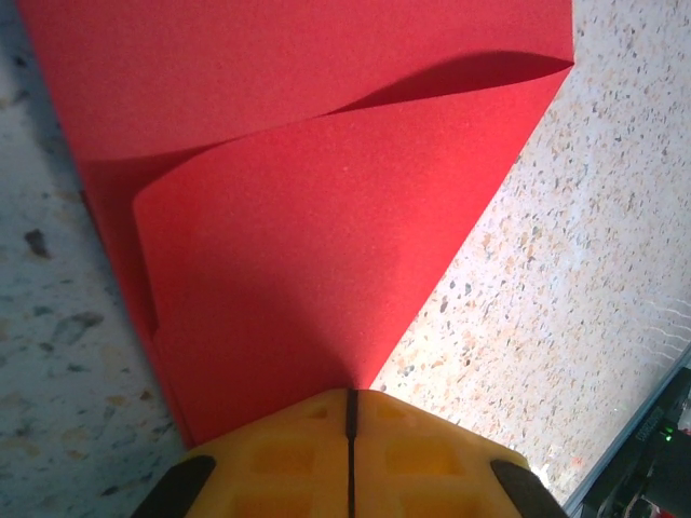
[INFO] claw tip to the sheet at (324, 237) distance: 0.04 m.
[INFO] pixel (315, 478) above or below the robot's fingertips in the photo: Below.
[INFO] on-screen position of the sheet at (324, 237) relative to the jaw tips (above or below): Above.
